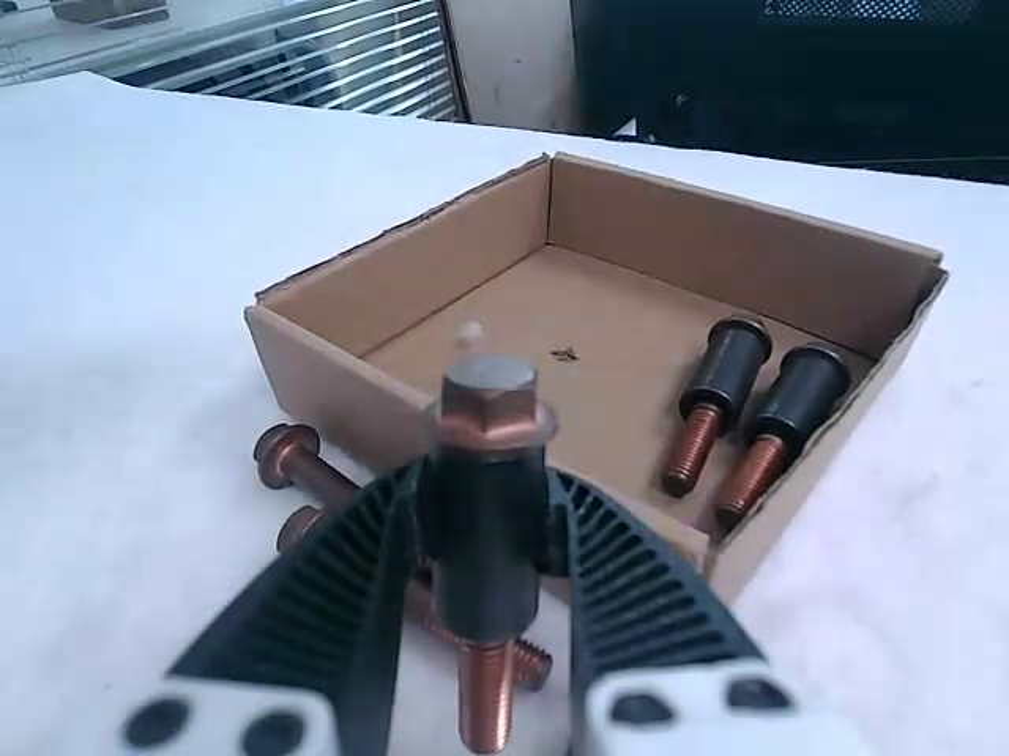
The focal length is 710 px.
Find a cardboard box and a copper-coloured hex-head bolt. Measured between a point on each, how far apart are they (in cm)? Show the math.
Cardboard box: at (607, 263), depth ≈ 35.3 cm
Copper-coloured hex-head bolt: at (484, 665), depth ≈ 13.3 cm
Gap in the image plane ≈ 12.1 cm
Depth gap = 35.3 − 13.3 = 22.0 cm
Straight-line distance = √(gap in the image plane² + depth gap²) = √(12.1² + 22.0²) = 25.1 cm
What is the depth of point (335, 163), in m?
0.497
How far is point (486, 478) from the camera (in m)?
0.113
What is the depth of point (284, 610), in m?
0.092
